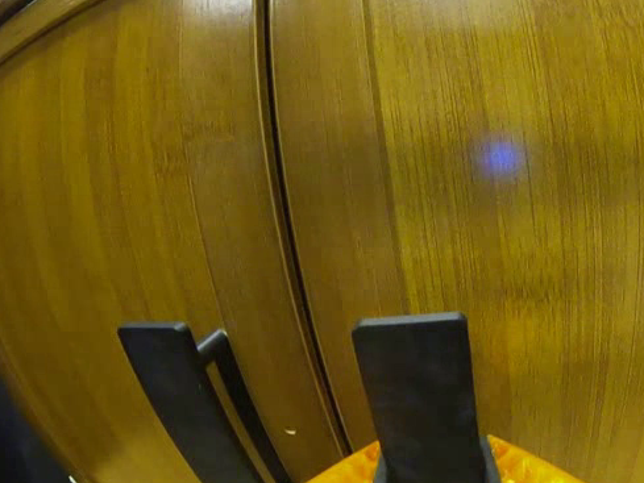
Is the spot at (88, 100) nearer the camera than the spot at (494, 24), or is it the reverse?

spot at (494, 24)

Does the spot at (440, 300) lie beyond 7 cm of the camera? Write 1 for yes and 0 for no.

1

quick check: the spot at (295, 152) or the spot at (563, 92) closer to cam?

spot at (563, 92)

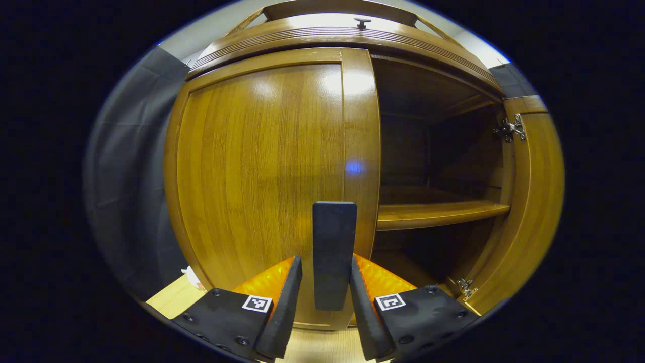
Does the spot at (380, 66) lie beyond 6.7 cm of the camera? Write 1 for yes and 0 for no.

1

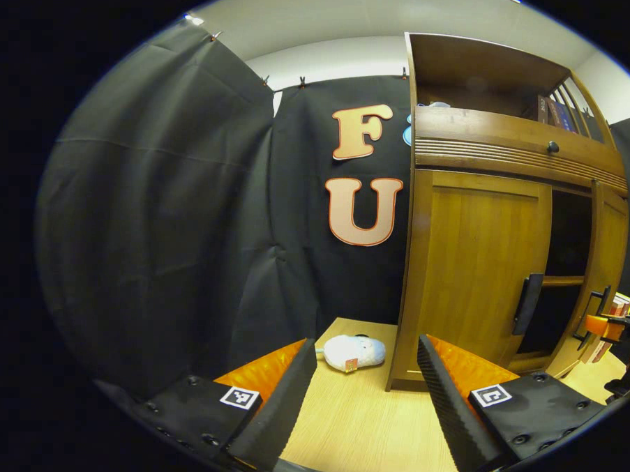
Does the spot at (241, 215) lie beyond 100 cm of the camera? Write 1 for yes and 0 for no.

0

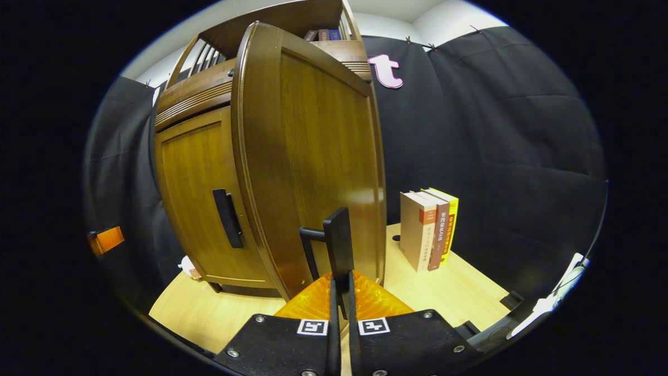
Does the spot at (253, 220) lie beyond 9 cm of the camera? Write 1 for yes and 0 for no.

1

